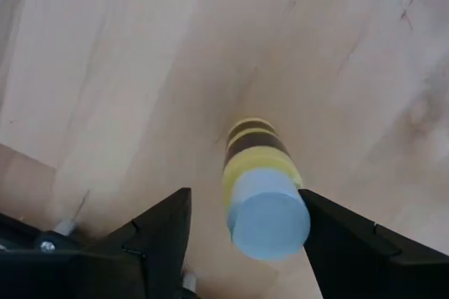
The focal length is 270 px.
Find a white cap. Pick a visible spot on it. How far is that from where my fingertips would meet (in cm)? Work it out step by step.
Where the fingertips would meet: at (243, 200), depth ≈ 11.0 cm
White cap: at (268, 218), depth ≈ 8.8 cm
Forward = object depth − fingertip depth = 8.8 − 11.0 = -2.2 cm
Right of the fingertips ≈ 0.6 cm
Down from the fingertips ≈ 0.2 cm
Straight-line distance = √(forward² + right² + down²) = √((-2.2)² + 0.6² + 0.2²) = 2.3 cm
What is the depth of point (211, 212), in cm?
20.1
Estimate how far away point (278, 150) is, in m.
0.12
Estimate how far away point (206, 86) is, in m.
0.17
